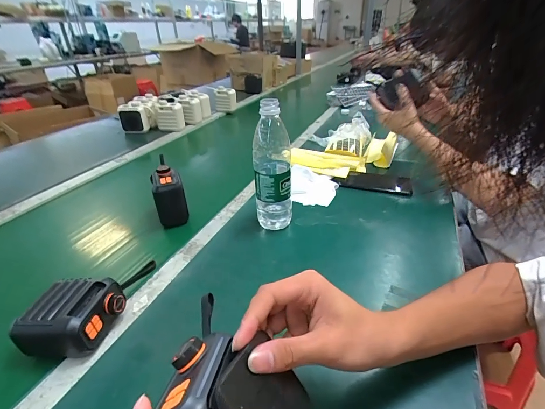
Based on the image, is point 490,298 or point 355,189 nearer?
point 490,298

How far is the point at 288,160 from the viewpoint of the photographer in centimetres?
75.4

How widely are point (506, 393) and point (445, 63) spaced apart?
0.92m

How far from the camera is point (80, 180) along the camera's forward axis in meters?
0.75

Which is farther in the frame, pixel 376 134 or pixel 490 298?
pixel 376 134

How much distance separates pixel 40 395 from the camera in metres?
0.32

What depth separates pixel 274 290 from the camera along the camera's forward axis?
0.25 metres

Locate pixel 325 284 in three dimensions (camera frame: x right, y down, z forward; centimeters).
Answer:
(4.5, 6.8, 25.7)

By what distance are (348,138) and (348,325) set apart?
0.69m

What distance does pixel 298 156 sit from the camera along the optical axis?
30.24 inches

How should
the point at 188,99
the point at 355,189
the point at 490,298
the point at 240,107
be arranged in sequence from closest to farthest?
the point at 490,298 → the point at 355,189 → the point at 188,99 → the point at 240,107

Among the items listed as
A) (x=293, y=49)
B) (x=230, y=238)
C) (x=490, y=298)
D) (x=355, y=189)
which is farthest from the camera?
(x=293, y=49)

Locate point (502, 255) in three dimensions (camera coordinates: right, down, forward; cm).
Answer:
(53.9, 11.9, 70.9)

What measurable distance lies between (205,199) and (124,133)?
0.37m

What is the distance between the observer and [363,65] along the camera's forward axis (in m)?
1.86

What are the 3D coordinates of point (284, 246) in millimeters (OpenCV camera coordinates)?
(21, 73, 520)

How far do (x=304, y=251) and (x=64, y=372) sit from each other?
0.35 metres

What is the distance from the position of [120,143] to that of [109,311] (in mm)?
789

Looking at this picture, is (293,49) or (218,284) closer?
(218,284)

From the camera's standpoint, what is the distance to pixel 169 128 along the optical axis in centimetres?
106.6

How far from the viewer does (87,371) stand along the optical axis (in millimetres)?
336

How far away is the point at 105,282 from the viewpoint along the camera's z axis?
382 mm

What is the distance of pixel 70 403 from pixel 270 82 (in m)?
1.68
